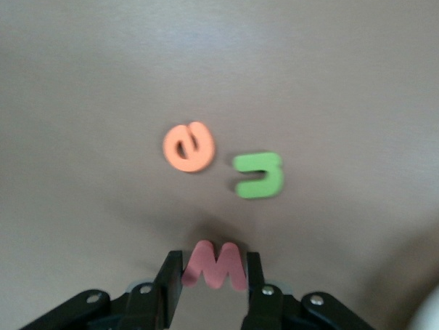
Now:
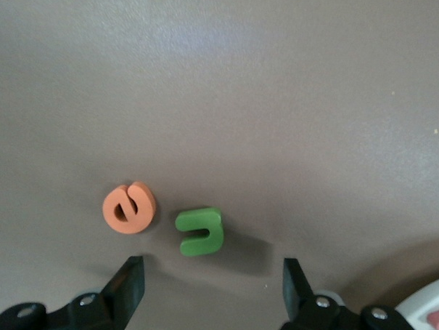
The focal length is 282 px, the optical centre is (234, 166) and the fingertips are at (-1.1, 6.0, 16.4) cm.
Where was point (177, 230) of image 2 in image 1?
[235, 170]
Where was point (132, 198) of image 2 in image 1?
[192, 134]
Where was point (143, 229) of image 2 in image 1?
[201, 167]
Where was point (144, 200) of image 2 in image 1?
[205, 137]
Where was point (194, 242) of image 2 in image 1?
[251, 184]
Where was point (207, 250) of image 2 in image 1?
[265, 192]
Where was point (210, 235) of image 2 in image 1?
[268, 177]
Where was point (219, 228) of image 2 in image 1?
[279, 169]
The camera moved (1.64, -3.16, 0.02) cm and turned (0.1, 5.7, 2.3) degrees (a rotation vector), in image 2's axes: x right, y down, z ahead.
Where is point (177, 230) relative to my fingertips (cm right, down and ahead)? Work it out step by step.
In image 1: (235, 170)
Lens distortion: small
Corrected for the turn = (235, 170) rotated by (-0.1, -5.7, -2.3) degrees = (207, 171)
Shift in y = 171 - 230 = -59 px
Pixels from centre = 171 - 166 = 5 px
Depth = (focal length * move down - pixels from centre * move ahead) / shift = (282 * (-3.16) - 5 * 0.02) / (-59) = (-891.12 - 0.1) / (-59) = -891.22 / (-59) = 15.1 cm
Right of the camera = (x - centre x) * depth / focal length = (177 - 234) * 15.1 / 282 = -3.1 cm
Down from the camera = (y - centre y) * depth / focal length = (230 - 166) * 15.1 / 282 = 3.4 cm
From the fingertips = (right, down, depth) - fingertips = (-3.1, 3.4, 15.1) - (-1.1, 6.0, 16.4) = (-2.0, -2.6, -1.3) cm
Between the fingers? no
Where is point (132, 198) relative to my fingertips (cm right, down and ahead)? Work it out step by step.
In image 1: (192, 134)
Lens distortion: small
Corrected for the turn = (192, 134) rotated by (-0.1, -5.7, -2.3) degrees = (162, 136)
Shift in y = 136 - 198 = -62 px
Pixels from centre = 136 - 166 = -30 px
Depth = (focal length * move down - pixels from centre * move ahead) / shift = (282 * (-3.16) - (-30) * 0.02) / (-62) = (-891.12 - (-0.6)) / (-62) = -890.52 / (-62) = 14.4 cm
Right of the camera = (x - centre x) * depth / focal length = (132 - 234) * 14.4 / 282 = -5.2 cm
Down from the camera = (y - centre y) * depth / focal length = (198 - 166) * 14.4 / 282 = 1.6 cm
From the fingertips = (right, down, depth) - fingertips = (-5.2, 1.6, 14.4) - (-1.1, 6.0, 16.4) = (-4.1, -4.4, -2.0) cm
Between the fingers? no
